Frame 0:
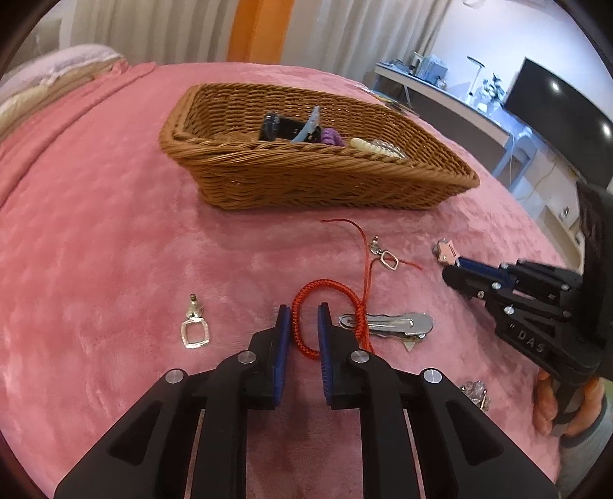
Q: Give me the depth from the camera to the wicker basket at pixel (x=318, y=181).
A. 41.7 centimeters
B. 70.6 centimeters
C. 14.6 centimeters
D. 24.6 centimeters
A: C.
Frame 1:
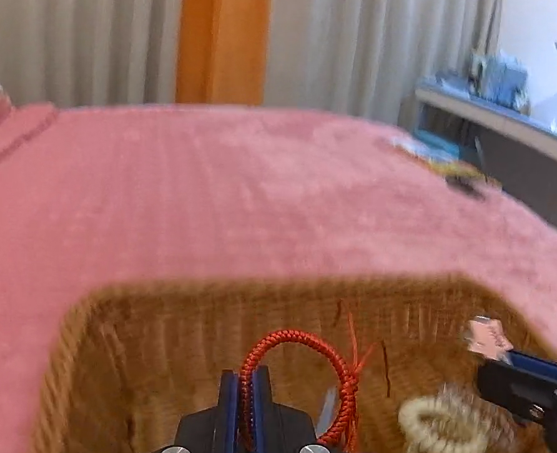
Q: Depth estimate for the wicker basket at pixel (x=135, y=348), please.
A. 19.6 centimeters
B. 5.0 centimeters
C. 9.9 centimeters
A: A.
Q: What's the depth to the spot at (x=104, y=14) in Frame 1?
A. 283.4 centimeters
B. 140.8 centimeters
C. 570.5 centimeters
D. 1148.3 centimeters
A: B.
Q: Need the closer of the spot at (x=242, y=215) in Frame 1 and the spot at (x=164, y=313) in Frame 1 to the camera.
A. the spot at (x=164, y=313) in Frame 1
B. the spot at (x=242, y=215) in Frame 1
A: A.
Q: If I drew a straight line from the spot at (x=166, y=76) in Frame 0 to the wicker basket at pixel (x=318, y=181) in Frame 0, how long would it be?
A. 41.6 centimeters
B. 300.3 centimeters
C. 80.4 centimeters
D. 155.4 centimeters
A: C.
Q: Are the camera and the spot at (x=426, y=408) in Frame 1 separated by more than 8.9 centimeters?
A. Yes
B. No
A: A.
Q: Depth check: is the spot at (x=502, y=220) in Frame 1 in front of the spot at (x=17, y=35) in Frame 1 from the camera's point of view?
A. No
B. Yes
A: B.
